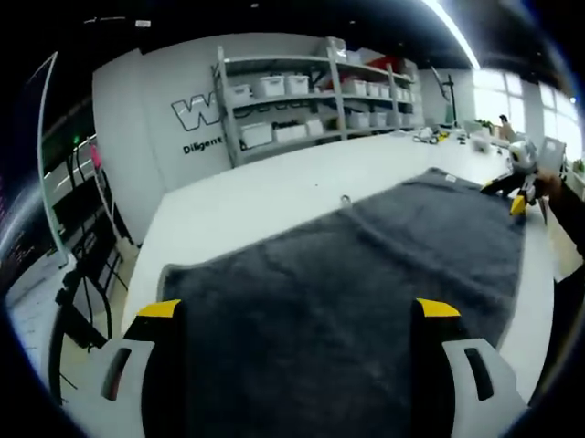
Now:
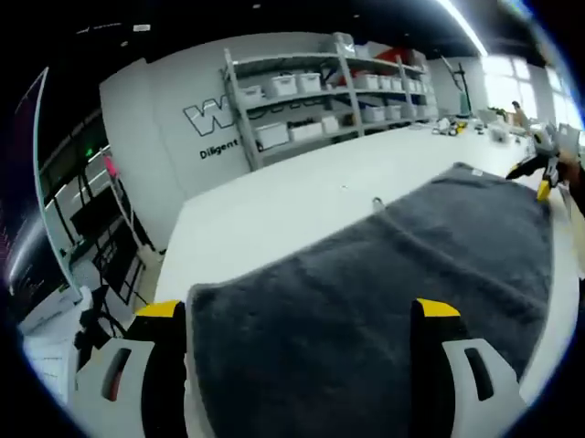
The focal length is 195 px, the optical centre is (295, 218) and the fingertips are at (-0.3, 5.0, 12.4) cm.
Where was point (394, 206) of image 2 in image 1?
[361, 204]
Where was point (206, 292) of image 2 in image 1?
[177, 272]
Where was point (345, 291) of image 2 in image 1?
[304, 275]
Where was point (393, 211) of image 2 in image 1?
[360, 207]
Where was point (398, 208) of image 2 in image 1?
[365, 205]
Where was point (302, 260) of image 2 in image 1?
[267, 247]
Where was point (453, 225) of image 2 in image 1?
[419, 224]
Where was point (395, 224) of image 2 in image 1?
[358, 219]
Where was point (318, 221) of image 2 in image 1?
[287, 214]
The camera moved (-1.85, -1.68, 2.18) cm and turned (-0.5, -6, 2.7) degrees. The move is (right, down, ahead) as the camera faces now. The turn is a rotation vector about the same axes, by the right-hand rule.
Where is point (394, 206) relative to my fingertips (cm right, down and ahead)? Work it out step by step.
Same point in image 1: (361, 204)
Lens distortion: too large to triangulate
Depth: about 31.1 cm
Right of the camera: about 17.4 cm
Down from the camera: about -2.2 cm
From the fingertips = (right, down, depth) - fingertips = (17.4, -2.2, 31.1) - (-0.3, 5.0, 12.4) = (17.7, -7.2, 18.7) cm
Would closing now pinch that exact spot? no
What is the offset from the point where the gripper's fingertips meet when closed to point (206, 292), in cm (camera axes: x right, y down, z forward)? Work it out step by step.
Same point in image 1: (177, 272)
Lens distortion: significant, but it mostly cancels in the depth
With the camera's turn undone = (177, 272) rotated by (0.5, 6, -2.7) degrees = (206, 272)
Disparity in y = 272 - 292 = -20 px
Pixels from centre = 272 - 218 = 54 px
Depth = (focal length * move down - pixels from centre * move ahead) / disparity = (195 * (-1.68) - 54 * 2.18) / (-20) = (-327.6 - 117.72) / (-20) = -445.32 / (-20) = 22.3 cm
Right of the camera: about -11.8 cm
Down from the camera: about 9.7 cm
From the fingertips = (right, down, depth) - fingertips = (-11.8, 9.7, 22.3) - (-0.3, 5.0, 12.4) = (-11.5, 4.7, 9.9) cm
Would closing now pinch that exact spot? no
